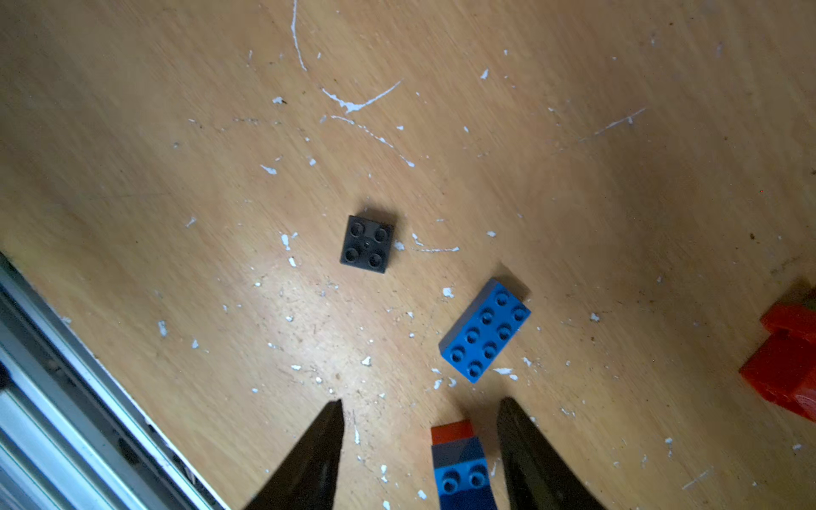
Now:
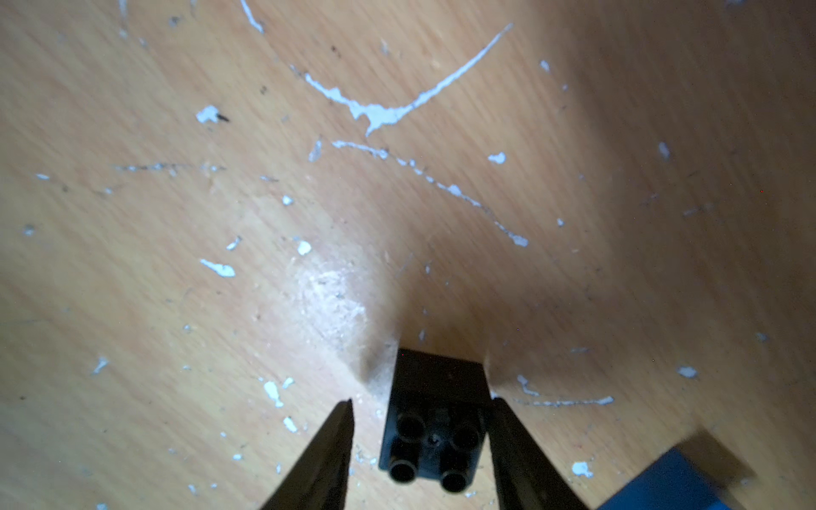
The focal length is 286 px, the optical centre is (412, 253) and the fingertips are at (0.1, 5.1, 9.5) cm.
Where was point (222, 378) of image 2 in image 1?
[258, 231]
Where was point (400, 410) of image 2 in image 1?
[351, 225]
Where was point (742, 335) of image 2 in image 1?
[511, 215]
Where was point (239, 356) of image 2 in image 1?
[271, 218]
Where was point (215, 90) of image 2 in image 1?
[282, 90]
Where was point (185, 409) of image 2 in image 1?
[233, 251]
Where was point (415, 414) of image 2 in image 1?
[357, 224]
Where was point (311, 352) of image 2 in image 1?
[309, 217]
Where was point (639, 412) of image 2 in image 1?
[472, 256]
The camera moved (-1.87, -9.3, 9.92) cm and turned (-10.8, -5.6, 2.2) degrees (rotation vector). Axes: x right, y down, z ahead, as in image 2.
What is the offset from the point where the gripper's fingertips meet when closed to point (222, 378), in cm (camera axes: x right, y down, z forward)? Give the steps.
In image 1: (258, 231)
Lens distortion: small
Corrected for the turn = (258, 231) rotated by (10.8, 5.6, -2.2) degrees = (287, 183)
Parallax in y = 183 − 378 = -195 px
Pixels from centre = 183 − 253 = -70 px
Depth = (focal length × move down − pixels from centre × move ahead) ÷ parallax = (286 × (-9.3) − (-70) × 9.92) ÷ (-195) = (-2659.8 − (-694.4)) ÷ (-195) = -1965.4 ÷ (-195) = 10.1 cm
Right of the camera ≈ -6.8 cm
Down from the camera ≈ 4.1 cm
Offset = (right, down, depth) − fingertips = (-6.8, 4.1, 10.1) − (0.1, 5.1, 9.5) = (-6.9, -1.0, 0.6) cm
Would the fingertips close on that exact spot? no
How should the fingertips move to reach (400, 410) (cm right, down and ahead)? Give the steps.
In image 1: (351, 225)
Lens distortion: small
Corrected for the turn = (351, 225) rotated by (10.8, 5.6, -2.2) degrees = (376, 172)
Parallax in y = 172 − 410 = -238 px
Pixels from centre = 172 − 253 = -81 px
Depth = (focal length × move down − pixels from centre × move ahead) ÷ parallax = (286 × (-9.3) − (-81) × 9.92) ÷ (-238) = (-2659.8 − (-803.52)) ÷ (-238) = -1856.28 ÷ (-238) = 7.8 cm
Right of the camera ≈ -0.3 cm
Down from the camera ≈ 4.0 cm
Offset = (right, down, depth) − fingertips = (-0.3, 4.0, 7.8) − (0.1, 5.1, 9.5) = (-0.4, -1.1, -1.7) cm
Would the fingertips close on that exact spot? maybe
